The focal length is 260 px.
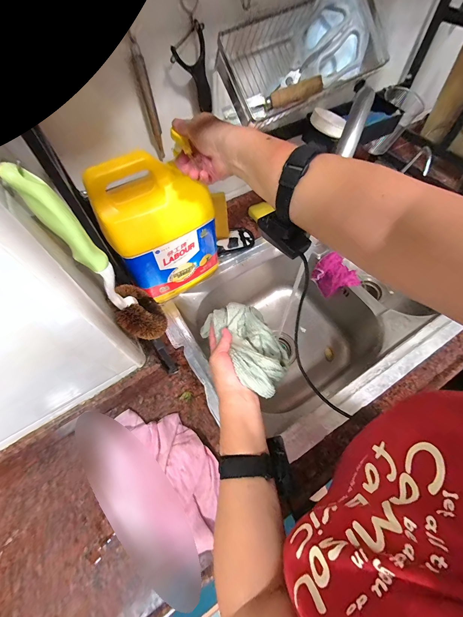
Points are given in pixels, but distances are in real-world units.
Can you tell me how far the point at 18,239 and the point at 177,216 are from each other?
265 mm

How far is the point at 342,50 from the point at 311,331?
24.04 inches

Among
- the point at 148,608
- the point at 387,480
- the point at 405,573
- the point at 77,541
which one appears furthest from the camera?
the point at 77,541

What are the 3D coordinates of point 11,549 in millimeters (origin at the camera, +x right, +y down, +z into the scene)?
(-328, 360, 386)

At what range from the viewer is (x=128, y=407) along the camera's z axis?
0.48m

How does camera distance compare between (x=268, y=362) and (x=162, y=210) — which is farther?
(x=162, y=210)

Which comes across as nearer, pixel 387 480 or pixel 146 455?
pixel 387 480

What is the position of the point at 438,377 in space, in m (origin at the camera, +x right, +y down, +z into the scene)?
(0.404, 0.135, 0.504)

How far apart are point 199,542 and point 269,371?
0.27 metres

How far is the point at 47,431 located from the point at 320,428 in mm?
463

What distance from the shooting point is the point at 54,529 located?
1.287 ft

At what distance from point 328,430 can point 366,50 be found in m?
0.69

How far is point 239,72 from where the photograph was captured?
1.445 feet

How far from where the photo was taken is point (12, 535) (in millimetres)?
394

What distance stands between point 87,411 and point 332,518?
381mm

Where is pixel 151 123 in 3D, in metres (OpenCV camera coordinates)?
(-0.135, -0.311, 0.435)

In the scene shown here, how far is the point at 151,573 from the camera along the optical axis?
0.37 metres

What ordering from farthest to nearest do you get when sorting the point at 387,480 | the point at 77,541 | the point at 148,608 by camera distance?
the point at 77,541 > the point at 148,608 > the point at 387,480

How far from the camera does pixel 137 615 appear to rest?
1.148ft

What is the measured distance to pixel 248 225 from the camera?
28.19 inches

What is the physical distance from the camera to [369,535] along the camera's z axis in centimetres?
19.5

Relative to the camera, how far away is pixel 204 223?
46.0cm

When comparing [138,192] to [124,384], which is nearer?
[138,192]
